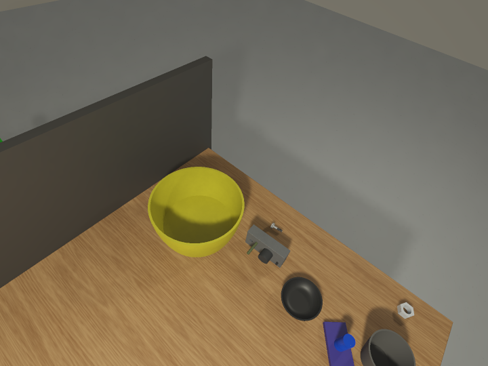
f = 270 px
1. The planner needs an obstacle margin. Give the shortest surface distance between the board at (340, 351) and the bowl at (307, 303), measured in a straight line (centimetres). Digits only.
1.9
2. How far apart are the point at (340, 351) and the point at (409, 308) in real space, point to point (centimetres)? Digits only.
18.3
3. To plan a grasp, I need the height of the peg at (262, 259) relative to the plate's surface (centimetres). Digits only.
2.1
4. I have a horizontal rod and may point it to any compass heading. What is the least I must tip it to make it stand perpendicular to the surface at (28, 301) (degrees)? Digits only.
90
